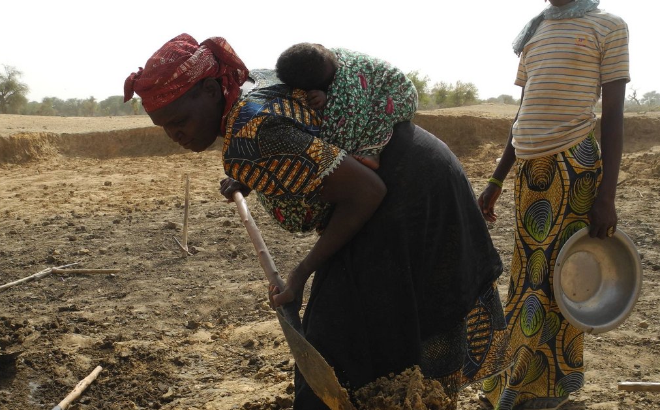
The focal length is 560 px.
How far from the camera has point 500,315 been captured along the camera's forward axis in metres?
2.00

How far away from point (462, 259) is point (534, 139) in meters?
0.91

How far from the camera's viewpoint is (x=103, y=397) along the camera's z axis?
3165 mm

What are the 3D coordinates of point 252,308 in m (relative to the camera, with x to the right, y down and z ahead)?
(-0.62, 0.82, 4.42)

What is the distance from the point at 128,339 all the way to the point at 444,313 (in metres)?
2.78

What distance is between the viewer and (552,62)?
7.61 ft

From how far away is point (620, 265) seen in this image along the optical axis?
2.52m

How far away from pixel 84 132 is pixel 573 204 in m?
13.8

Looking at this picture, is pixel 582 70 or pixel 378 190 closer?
pixel 378 190

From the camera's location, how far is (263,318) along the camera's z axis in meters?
4.22

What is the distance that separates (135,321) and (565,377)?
2.99m

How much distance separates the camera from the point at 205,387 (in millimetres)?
3221

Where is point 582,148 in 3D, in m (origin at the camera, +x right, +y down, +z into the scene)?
(1.06, -0.24, 2.37)

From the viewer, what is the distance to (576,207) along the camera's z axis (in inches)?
94.2

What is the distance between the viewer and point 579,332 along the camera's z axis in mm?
2567

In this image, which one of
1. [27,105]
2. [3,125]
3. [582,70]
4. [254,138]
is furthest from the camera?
[27,105]

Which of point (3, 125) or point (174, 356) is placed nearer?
point (174, 356)

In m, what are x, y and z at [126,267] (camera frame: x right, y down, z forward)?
(-2.01, 0.61, 5.49)

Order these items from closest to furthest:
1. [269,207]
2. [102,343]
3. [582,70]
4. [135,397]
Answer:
[269,207] < [582,70] < [135,397] < [102,343]

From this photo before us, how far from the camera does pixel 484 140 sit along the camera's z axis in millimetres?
14383

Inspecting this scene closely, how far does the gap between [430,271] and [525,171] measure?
3.30ft

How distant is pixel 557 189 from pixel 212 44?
155 cm
